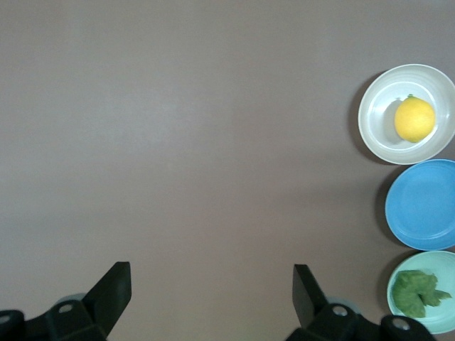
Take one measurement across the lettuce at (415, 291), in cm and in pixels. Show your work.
Actual span ≈ 10.8 cm
Opposite edges: (396, 306), (435, 276)
Span in pixels = √((435 − 396)² + (306 − 276)²) = 49 px
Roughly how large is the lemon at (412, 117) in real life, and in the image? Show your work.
Actual span ≈ 7.8 cm
Opposite edges: (399, 105), (429, 134)
Span in pixels = √((429 − 399)² + (134 − 105)²) = 42 px
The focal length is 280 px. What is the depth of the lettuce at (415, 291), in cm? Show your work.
Depth = focal length × actual span / span in pixels = 280 × 10.8 / 49 = 61.7 cm
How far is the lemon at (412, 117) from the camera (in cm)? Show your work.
Depth = focal length × actual span / span in pixels = 280 × 7.8 / 42 = 52.0 cm
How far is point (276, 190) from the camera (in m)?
0.61
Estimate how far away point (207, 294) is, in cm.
65.2
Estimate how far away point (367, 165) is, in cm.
59.1
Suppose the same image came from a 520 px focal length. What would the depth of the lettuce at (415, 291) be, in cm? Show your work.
Depth = focal length × actual span / span in pixels = 520 × 10.8 / 49 = 114.6 cm
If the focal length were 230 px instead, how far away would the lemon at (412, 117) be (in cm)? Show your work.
Depth = focal length × actual span / span in pixels = 230 × 7.8 / 42 = 42.7 cm
